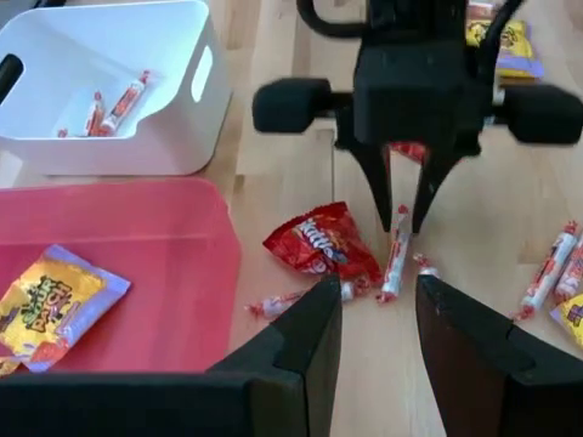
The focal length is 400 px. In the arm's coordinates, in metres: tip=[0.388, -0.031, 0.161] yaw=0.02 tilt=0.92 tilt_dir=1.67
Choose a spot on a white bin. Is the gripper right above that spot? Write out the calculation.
White bin: at (85, 47)
Going straight down, the gripper lands at: (386, 391)
Error right in the image ≈ -0.282 m
Error up in the image ≈ 0.315 m
Image right, in the arm's axes = (cos(yaw), sin(yaw)) = (cos(0.02), sin(0.02)) = (1.000, 0.020)
Image up, in the arm's axes = (-sin(yaw), cos(yaw)) = (-0.020, 1.000)
Move = error right * image right + error up * image up = -0.282 * (1.000, 0.020) + 0.315 * (-0.020, 1.000) = (-0.288, 0.309) m
Target = tip + move = (0.388, -0.031) + (-0.288, 0.309) = (0.100, 0.278) m
Distance to move = sqrt((-0.288)^2 + 0.309^2) = 0.422 m
Lined up (within 0.02 m)? 0.422 >= 0.02, so no
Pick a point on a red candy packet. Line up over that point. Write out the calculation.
Red candy packet: at (317, 243)
Going straight down, the gripper lands at: (386, 391)
Error right in the image ≈ -0.043 m
Error up in the image ≈ 0.094 m
Image right, in the arm's axes = (cos(yaw), sin(yaw)) = (cos(0.02), sin(0.02)) = (1.000, 0.020)
Image up, in the arm's axes = (-sin(yaw), cos(yaw)) = (-0.020, 1.000)
Move = error right * image right + error up * image up = -0.043 * (1.000, 0.020) + 0.094 * (-0.020, 1.000) = (-0.045, 0.093) m
Target = tip + move = (0.388, -0.031) + (-0.045, 0.093) = (0.343, 0.062) m
Distance to move = sqrt((-0.045)^2 + 0.093^2) = 0.103 m
Lined up to begin with (within 0.02 m)? 0.103 >= 0.02, so no
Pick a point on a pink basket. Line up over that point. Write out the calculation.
Pink basket: at (150, 230)
Going straight down, the gripper lands at: (386, 391)
Error right in the image ≈ -0.183 m
Error up in the image ≈ 0.121 m
Image right, in the arm's axes = (cos(yaw), sin(yaw)) = (cos(0.02), sin(0.02)) = (1.000, 0.020)
Image up, in the arm's axes = (-sin(yaw), cos(yaw)) = (-0.020, 1.000)
Move = error right * image right + error up * image up = -0.183 * (1.000, 0.020) + 0.121 * (-0.020, 1.000) = (-0.185, 0.117) m
Target = tip + move = (0.388, -0.031) + (-0.185, 0.117) = (0.203, 0.086) m
Distance to move = sqrt((-0.185)^2 + 0.117^2) = 0.219 m
Lined up to begin with (within 0.02 m)? 0.219 >= 0.02, so no
